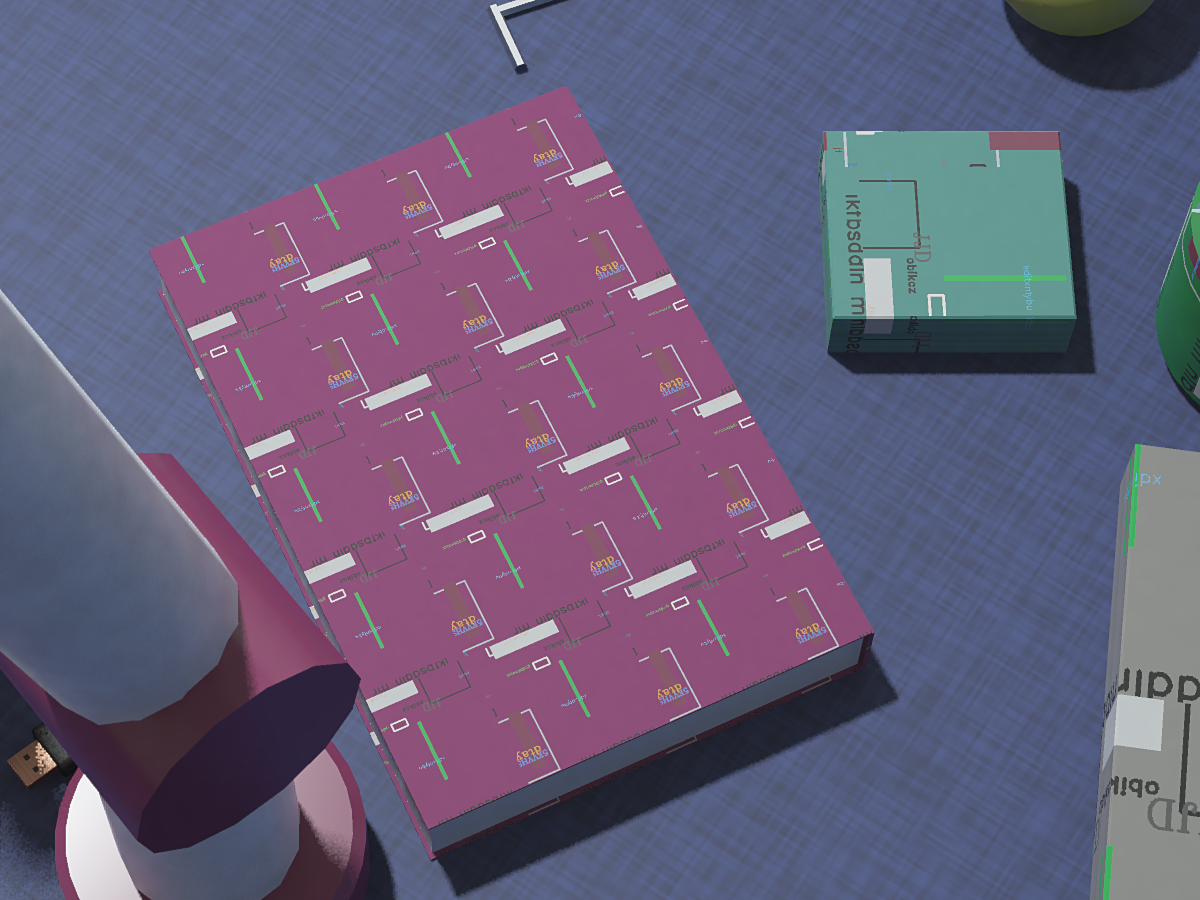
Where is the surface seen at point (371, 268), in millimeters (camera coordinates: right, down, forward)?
(-79, -63, 1108)

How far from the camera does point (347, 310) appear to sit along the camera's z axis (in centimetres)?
110.0

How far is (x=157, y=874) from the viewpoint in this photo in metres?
0.965

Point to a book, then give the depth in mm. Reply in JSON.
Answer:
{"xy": [507, 468], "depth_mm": 1074}

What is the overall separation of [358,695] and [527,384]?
4.75 inches

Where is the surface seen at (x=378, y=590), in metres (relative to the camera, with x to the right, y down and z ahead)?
(-0.073, 0.046, 1.053)

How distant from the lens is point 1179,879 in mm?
1010

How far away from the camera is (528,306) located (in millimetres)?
1102

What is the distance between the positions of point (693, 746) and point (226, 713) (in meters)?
0.264

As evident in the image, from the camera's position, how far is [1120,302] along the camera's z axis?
114.2 cm

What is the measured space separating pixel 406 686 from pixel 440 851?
0.055 m

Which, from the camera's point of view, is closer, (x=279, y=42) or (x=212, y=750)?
(x=212, y=750)

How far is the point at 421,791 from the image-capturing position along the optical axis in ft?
3.352

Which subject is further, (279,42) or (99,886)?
(279,42)

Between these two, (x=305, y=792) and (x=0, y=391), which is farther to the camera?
(x=305, y=792)

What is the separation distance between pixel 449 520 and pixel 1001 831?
0.209 metres

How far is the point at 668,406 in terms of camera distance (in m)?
1.086

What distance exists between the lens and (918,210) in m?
1.127
